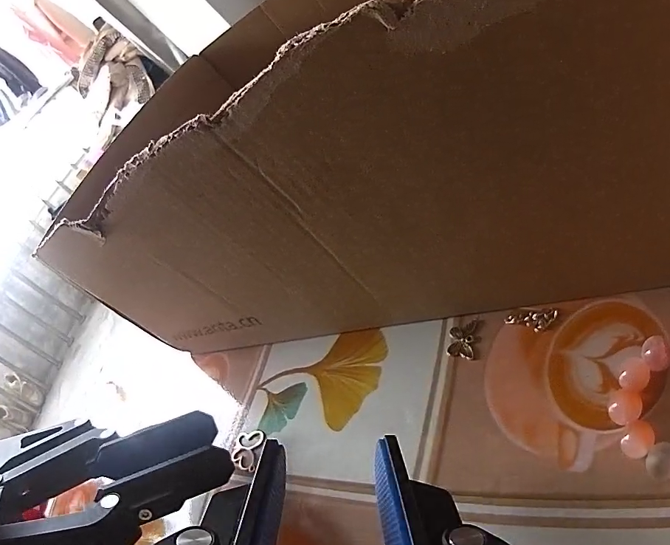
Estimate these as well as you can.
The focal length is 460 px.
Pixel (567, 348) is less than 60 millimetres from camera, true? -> no
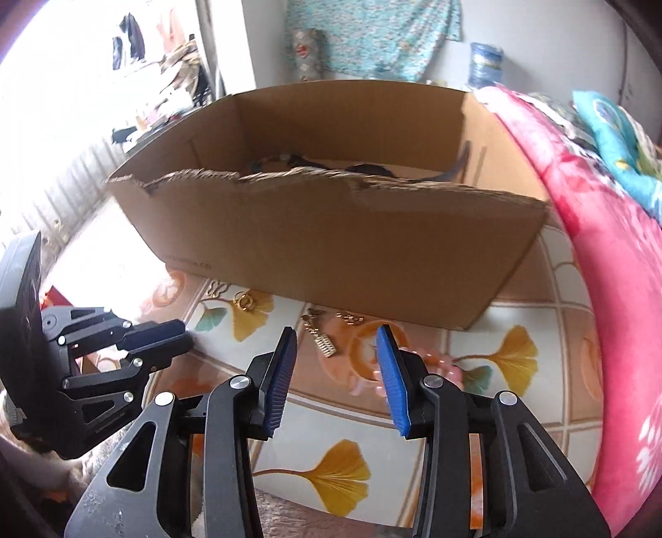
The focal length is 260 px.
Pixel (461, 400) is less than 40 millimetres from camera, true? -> no
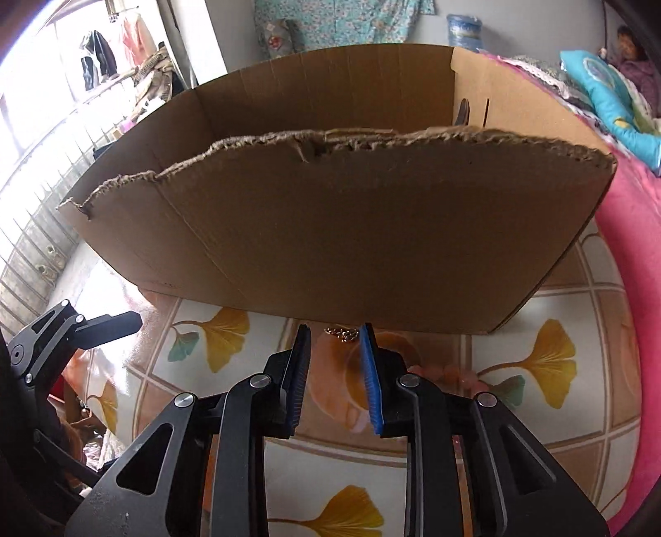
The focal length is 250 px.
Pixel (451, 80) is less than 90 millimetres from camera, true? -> no
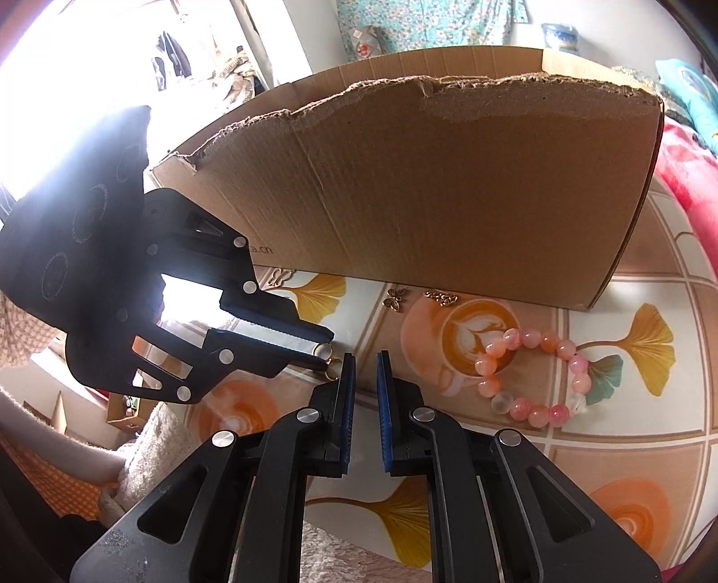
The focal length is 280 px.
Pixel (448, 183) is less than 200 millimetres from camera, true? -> yes
